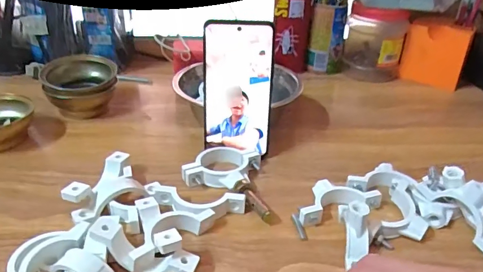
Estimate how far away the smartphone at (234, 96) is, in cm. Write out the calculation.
Edge pixels: (240, 20), (236, 148)
Actual span across the view ≈ 14.3 cm
Apparent span = √((240 − 236)² + (148 − 20)²) = 128 px
Focal length ≈ 410 px
Distance from the camera = focal length × actual span ÷ apparent span = 410 × 14.3 ÷ 128 = 45.8 cm
